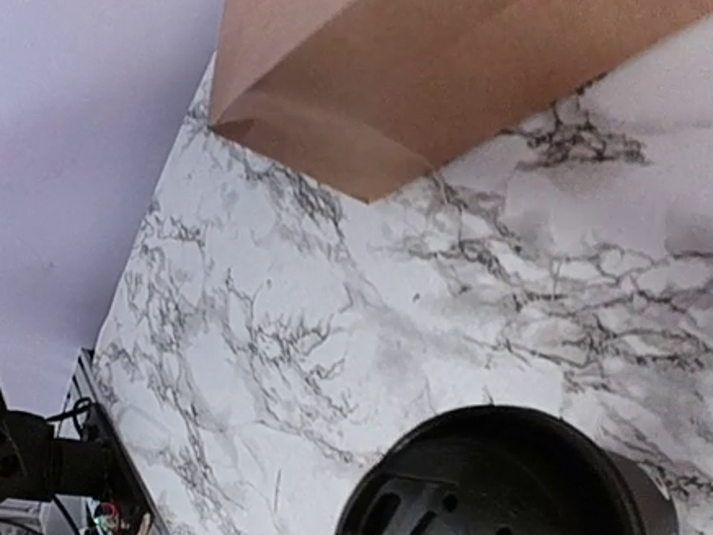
the brown paper bag located at column 469, row 10 depth estimate (centimetres): 22.9
the spot at pixel column 666, row 493 depth estimate (centimetres): 18.8
the spot at pixel column 619, row 178 depth estimate (centimetres): 24.2
the spot at pixel column 421, row 237 depth estimate (centimetres): 32.1
the spot at pixel column 90, row 229 depth estimate (centimetres): 65.6
the spot at pixel column 478, row 384 depth estimate (centimetres): 26.8
the spot at pixel column 555, row 23 depth (from camera) (centimetres): 23.8
range the spot at pixel column 555, row 23 to the brown paper bag located at column 469, row 10 (centimetres): 4.4
